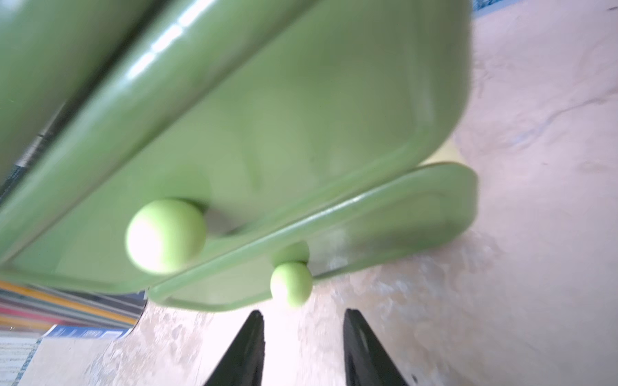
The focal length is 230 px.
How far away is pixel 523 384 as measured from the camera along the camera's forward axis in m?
0.102

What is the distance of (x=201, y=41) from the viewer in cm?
4.1

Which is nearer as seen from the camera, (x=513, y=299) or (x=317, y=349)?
(x=513, y=299)

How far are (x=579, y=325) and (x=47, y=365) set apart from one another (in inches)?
23.83

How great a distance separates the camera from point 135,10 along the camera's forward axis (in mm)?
41

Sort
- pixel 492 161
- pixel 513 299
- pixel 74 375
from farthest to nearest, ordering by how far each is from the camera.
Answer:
pixel 74 375
pixel 492 161
pixel 513 299

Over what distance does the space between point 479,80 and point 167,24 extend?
0.683 ft

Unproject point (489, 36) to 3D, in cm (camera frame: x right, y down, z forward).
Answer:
(14.3, -11.5, 18.7)

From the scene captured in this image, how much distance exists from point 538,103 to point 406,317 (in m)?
0.147

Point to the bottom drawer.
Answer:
(406,209)

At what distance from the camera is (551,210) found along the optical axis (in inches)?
4.79

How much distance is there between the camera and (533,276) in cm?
11.5

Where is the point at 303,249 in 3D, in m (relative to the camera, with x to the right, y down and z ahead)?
(-0.003, 0.027, 0.121)

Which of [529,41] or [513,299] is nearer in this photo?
[513,299]

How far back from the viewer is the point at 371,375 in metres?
0.063

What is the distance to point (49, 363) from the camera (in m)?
0.346

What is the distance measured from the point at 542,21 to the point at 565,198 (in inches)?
5.17

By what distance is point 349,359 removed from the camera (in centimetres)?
9.9
